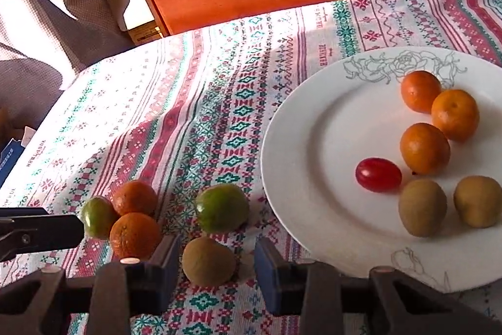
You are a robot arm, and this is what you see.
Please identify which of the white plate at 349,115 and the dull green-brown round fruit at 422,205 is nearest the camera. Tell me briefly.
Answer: Closer: the dull green-brown round fruit
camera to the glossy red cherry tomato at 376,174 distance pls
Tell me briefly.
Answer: 0.183 metres, roughly.
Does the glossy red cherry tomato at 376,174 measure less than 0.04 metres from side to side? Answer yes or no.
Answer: Yes
